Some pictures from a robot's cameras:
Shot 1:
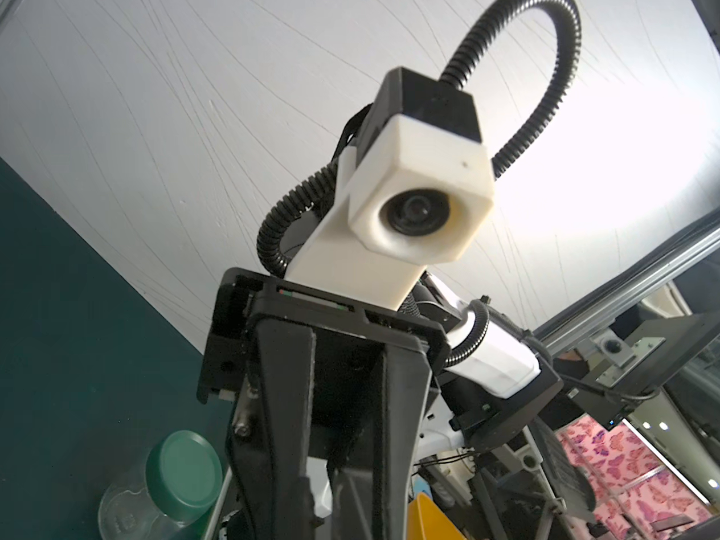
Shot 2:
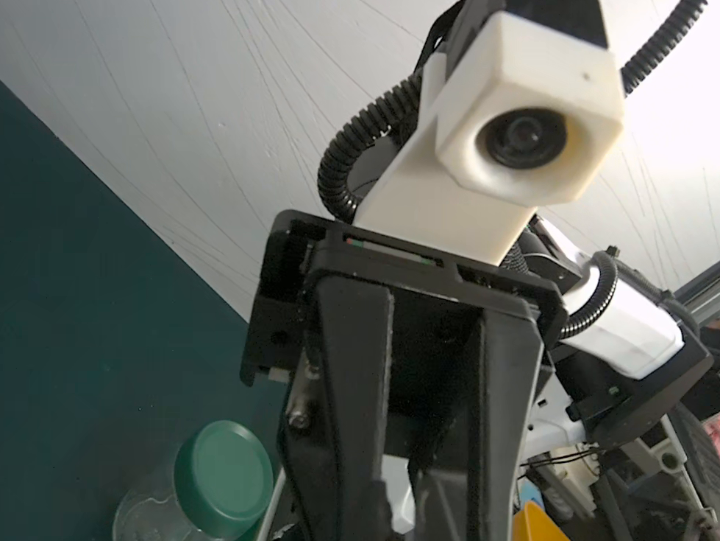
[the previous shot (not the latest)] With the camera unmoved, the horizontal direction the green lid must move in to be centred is right.
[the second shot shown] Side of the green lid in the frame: left.
